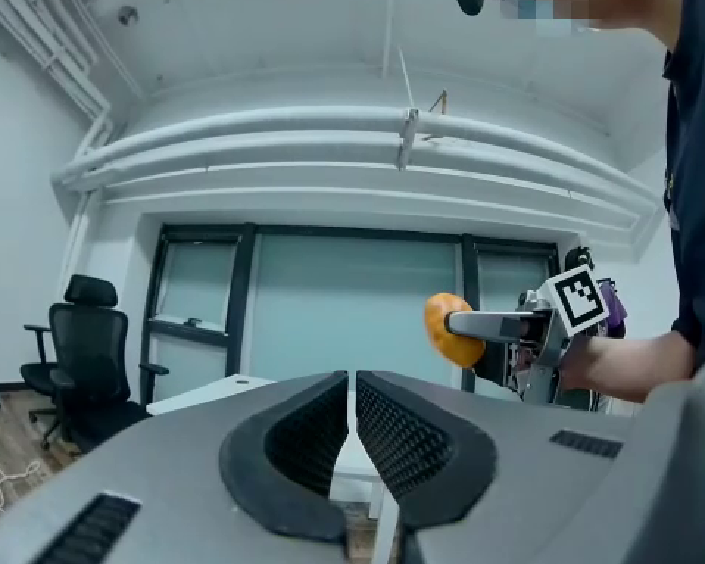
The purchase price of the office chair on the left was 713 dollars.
Which has more distance from the camera: the food near (454, 348) or the surface at (156, 333)? Return JSON.
=> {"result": "surface at (156, 333)"}
Work out how far the surface at (323, 181) is from the camera's viewpoint. Use meters. Return JSON.
=> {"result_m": 1.38}
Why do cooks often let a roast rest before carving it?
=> Resting helps the meat keep more of its juices when it is cut.
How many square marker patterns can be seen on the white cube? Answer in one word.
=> One
Estimate how far from the lens the surface at (542, 209) is. Use meters. Return JSON.
=> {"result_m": 1.38}
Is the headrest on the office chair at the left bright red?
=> No, it's black.
Relative to the camera, is the surface at (362, 133) farther off than the surface at (415, 83)? Return JSON.
=> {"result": false}
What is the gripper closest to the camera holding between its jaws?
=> Its jaws are not holding anything.
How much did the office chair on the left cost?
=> 713 dollars
